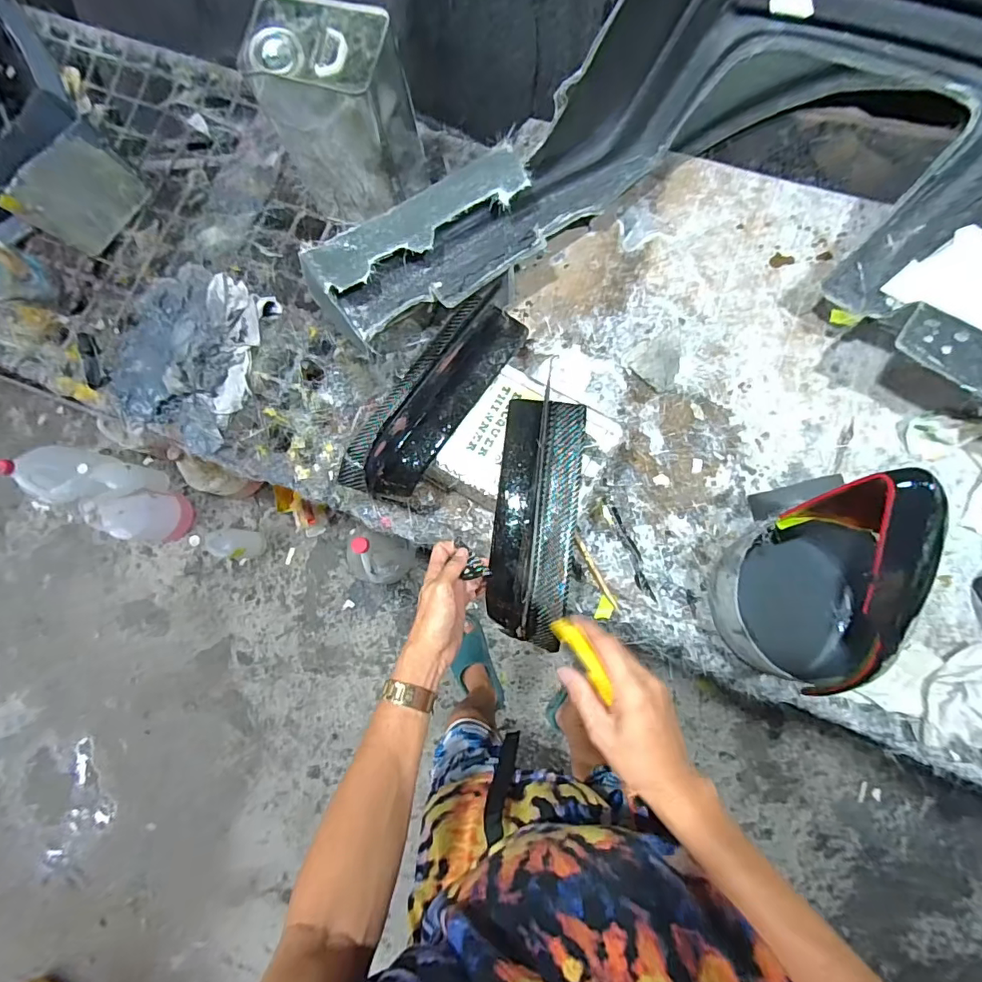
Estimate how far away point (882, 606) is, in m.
0.398
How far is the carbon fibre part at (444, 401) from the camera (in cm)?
55.9
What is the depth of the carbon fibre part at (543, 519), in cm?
54.8
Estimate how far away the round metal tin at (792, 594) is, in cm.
57.1
